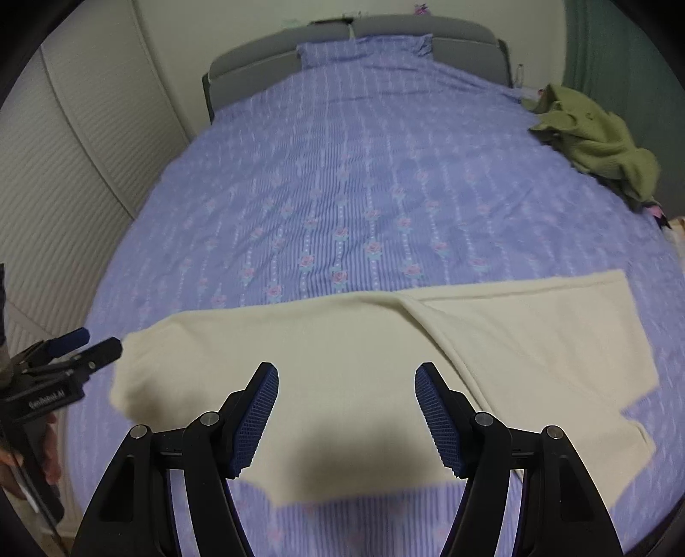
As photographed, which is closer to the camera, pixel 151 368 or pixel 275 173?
pixel 151 368

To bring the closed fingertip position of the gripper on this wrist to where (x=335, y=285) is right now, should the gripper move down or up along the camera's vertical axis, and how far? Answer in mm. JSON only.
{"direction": "up", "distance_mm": 48}

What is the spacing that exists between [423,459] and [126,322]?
22.60 inches

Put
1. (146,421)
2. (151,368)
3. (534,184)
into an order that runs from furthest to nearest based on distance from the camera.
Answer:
(534,184), (151,368), (146,421)

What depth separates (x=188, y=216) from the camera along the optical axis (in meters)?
0.533

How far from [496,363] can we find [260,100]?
1.321 meters

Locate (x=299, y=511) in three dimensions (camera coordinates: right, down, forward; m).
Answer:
(-0.053, 0.247, 0.220)

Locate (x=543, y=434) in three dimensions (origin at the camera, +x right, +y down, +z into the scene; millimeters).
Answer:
(67, 47, 60)

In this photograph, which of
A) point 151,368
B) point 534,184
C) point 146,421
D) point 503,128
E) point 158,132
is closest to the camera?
point 146,421

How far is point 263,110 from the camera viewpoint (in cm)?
89.0

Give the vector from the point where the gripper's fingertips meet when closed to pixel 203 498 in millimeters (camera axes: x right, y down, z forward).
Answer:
(-35, 12, -87)

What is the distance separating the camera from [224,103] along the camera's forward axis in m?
1.106

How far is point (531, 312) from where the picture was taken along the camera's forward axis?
291mm

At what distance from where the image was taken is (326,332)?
0.321 m

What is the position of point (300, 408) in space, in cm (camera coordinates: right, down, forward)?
(-5.1, 13.0, 27.9)

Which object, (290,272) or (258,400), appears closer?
(258,400)

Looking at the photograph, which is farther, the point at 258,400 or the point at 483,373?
the point at 483,373

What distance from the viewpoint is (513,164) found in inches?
18.16

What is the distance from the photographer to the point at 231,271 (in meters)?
0.410

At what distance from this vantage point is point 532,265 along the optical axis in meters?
0.330

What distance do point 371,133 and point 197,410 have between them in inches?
27.13

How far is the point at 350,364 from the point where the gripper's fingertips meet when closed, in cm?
17.3

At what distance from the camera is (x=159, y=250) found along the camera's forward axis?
1.614ft

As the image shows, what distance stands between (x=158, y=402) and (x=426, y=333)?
0.388 meters

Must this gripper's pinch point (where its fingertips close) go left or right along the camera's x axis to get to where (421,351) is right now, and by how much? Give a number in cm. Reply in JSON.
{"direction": "right", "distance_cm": 8.7}

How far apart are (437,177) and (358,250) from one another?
0.768 ft

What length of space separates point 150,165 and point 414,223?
172.1cm
